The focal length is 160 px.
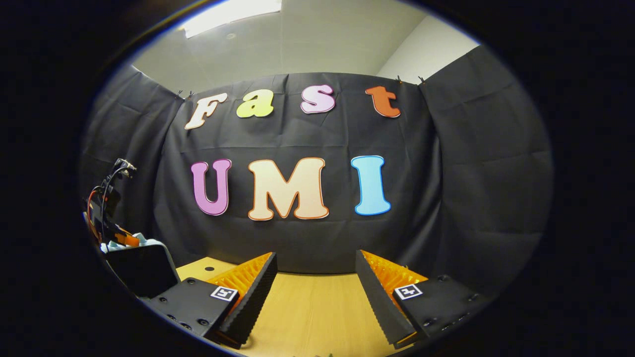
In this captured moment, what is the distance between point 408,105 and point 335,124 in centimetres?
52.3

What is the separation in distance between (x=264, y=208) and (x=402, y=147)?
763 millimetres

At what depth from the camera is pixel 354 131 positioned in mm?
749

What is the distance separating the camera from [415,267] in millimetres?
676

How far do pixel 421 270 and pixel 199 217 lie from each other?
133.9cm

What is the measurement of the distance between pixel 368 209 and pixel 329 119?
1.788ft

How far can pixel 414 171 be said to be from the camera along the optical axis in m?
0.705

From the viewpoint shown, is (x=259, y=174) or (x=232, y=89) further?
(x=232, y=89)

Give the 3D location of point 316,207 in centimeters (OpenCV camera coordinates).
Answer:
(-0.6, 12.1, 68.3)

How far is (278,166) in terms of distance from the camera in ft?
2.313

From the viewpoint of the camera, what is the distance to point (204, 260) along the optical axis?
0.623 metres

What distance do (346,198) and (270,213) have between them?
349 mm

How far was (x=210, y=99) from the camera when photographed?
2.547ft

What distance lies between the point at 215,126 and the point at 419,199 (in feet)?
4.034

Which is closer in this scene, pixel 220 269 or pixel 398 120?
pixel 220 269

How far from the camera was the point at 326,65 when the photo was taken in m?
1.619

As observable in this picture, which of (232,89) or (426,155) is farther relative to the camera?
(232,89)

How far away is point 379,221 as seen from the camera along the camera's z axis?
0.678 m

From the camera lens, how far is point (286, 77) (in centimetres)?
81.1

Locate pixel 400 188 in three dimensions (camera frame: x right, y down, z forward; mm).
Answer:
(405, 33, 696)

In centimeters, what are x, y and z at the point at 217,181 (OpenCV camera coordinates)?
(-50.0, -0.6, 67.2)
